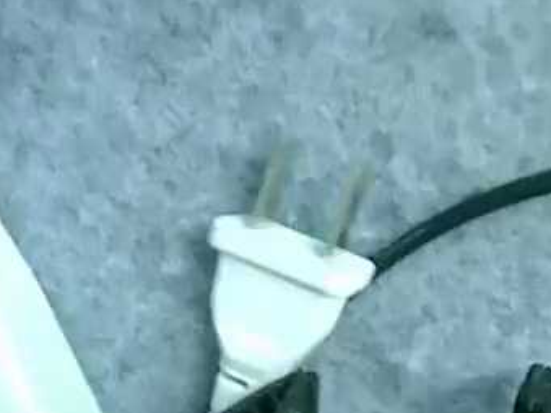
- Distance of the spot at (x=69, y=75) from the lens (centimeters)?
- 14.4 cm.
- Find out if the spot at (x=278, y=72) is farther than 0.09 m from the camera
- Yep.
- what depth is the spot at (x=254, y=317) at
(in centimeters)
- 14.1 cm.
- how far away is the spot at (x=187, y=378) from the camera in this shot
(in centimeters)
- 15.3 cm.
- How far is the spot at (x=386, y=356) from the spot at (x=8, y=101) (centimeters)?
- 8.7 cm.
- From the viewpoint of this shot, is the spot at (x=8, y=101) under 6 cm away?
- Nope.
